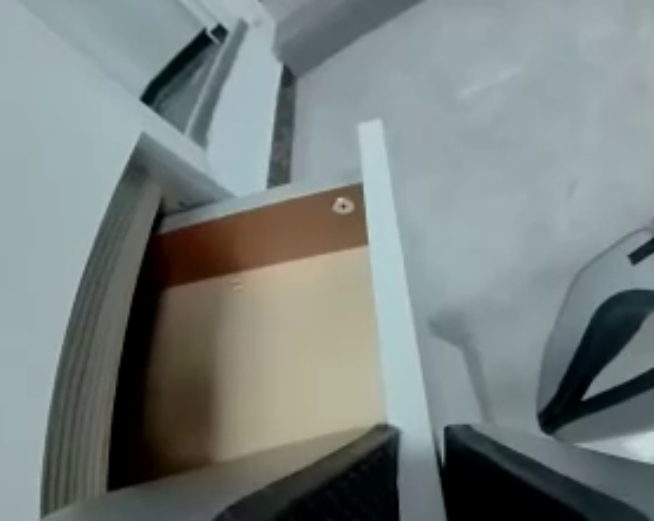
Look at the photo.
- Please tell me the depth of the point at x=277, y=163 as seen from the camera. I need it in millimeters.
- 1094 millimeters
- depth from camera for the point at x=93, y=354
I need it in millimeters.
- 135 millimeters
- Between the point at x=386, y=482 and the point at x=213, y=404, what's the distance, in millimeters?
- 111 millimeters
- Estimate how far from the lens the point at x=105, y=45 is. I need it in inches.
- 57.9 inches
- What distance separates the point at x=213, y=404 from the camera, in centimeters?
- 17.5 centimeters
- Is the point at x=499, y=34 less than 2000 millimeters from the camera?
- yes
